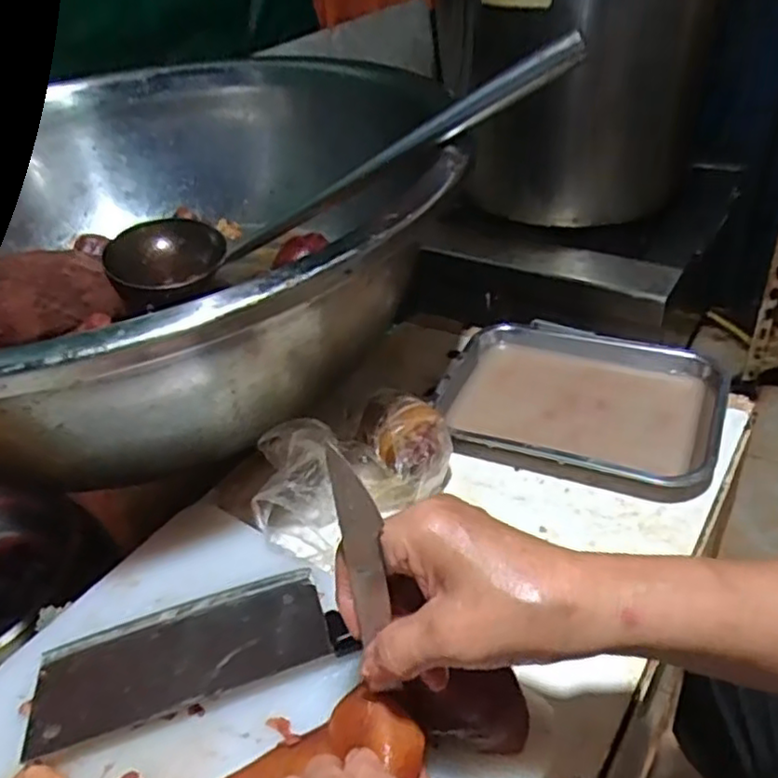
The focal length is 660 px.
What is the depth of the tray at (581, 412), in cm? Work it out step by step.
Edges: (442, 378), (720, 445)
True span ≈ 25.3 cm
Span in the image = √((720 − 442)² + (445 − 378)²) = 286 px
Distance = focal length × true span ÷ span in the image = 660 × 25.3 ÷ 286 = 58.4 cm
